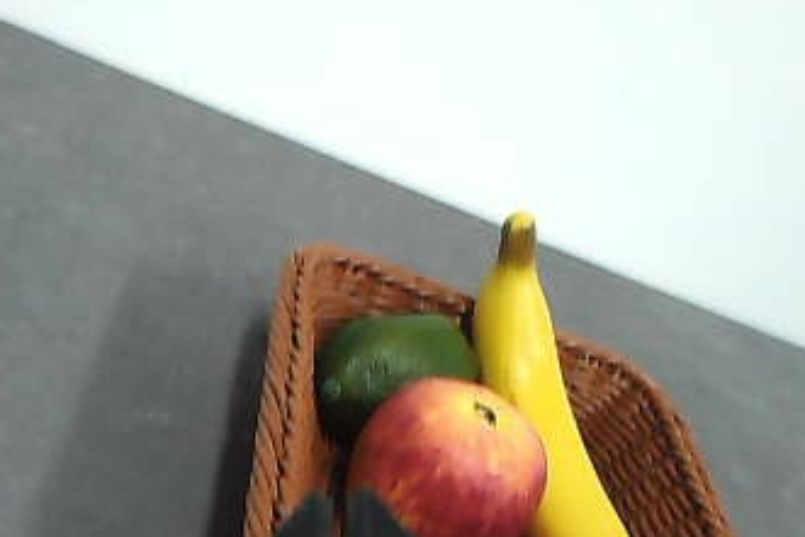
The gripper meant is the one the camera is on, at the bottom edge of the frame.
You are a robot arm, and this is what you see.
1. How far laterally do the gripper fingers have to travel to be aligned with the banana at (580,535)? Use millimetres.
In the left-right direction, the banana at (580,535) is displaced from the claw by 88 mm right.
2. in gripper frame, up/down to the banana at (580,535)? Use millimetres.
On the wrist cam picture, the banana at (580,535) is away from where the fingers aim, vertically, by 171 mm down.
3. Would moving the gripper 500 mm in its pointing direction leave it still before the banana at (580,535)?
no
